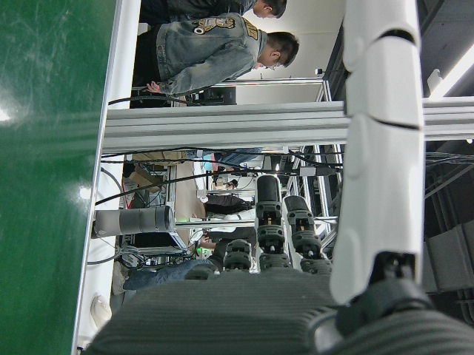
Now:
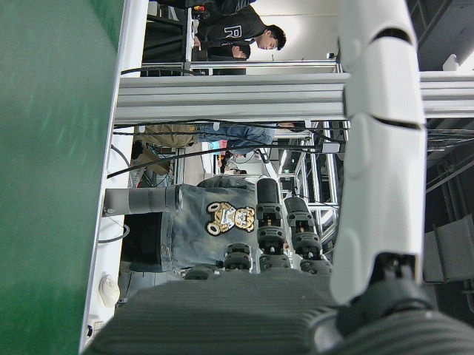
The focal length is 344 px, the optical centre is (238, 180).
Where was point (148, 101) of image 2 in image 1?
[137, 131]
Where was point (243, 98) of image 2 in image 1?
[228, 127]
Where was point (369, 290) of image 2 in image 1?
on the gripper
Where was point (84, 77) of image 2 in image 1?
[75, 121]
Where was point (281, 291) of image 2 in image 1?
on the gripper
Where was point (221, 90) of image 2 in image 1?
[207, 119]
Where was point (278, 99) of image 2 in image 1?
[262, 127]
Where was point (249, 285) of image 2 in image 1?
on the gripper
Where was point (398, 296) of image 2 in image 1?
on the gripper
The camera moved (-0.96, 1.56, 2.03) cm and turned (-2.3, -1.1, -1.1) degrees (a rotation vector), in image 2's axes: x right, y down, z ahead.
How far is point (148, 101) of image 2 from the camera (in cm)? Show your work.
Match in image 1: (137, 131)
Lens distortion: small
Corrected for the turn = (137, 131) rotated by (2.3, 1.1, 1.1) degrees = (145, 115)
Disparity in y = 115 - 101 = 14 px
Pixels from centre = 115 - 180 = -65 px
Depth = (focal length × move down - pixels from centre × move ahead) / disparity = (344 × 1.56 - (-65) × 2.03) / 14 = (536.64 - (-131.95)) / 14 = 668.59 / 14 = 47.8 cm
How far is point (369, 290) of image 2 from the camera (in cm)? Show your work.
Match in image 1: it moves with the camera, so can't triangulate
Depth by eye ≈ 7.0 cm
